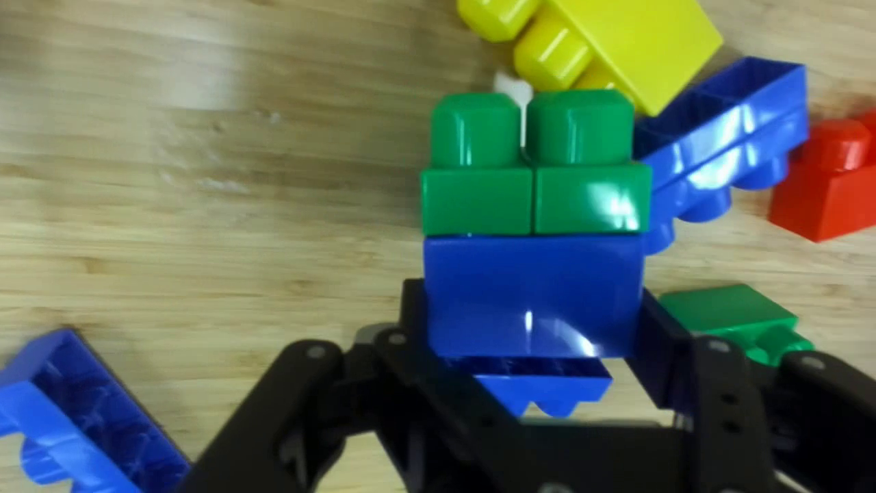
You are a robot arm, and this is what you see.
Guess how far the blue block at (534, 295) is from the lens. (Unit: centimeters)
=> 15.1 centimetres.
Guess how far the bright green block at (475, 199) is from the lens. (Unit: centimeters)
=> 14.6 centimetres.
Edge to edge, how wide is the blue block at (534, 295)? (Unit: centimeters)
=> 3.8 centimetres.
open gripper how much for the bright green block at (475, 199)? (Unit: centimeters)
=> 1.9 centimetres.
Estimate the true distance between the bright green block at (475, 199) and the blue block at (534, 295). (Unit: centimeters)
=> 3.4 centimetres.
